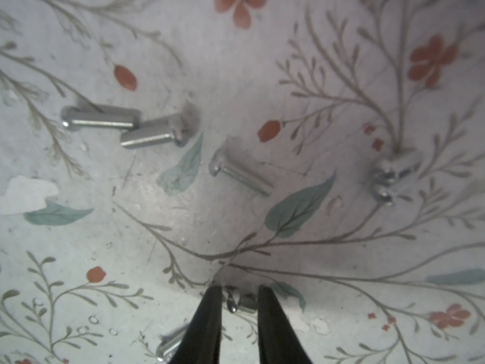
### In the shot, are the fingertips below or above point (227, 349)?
above

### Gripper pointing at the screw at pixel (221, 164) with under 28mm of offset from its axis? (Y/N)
N

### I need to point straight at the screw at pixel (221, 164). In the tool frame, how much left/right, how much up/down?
7mm left, then 60mm up

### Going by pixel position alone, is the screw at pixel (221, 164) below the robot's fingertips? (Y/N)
N

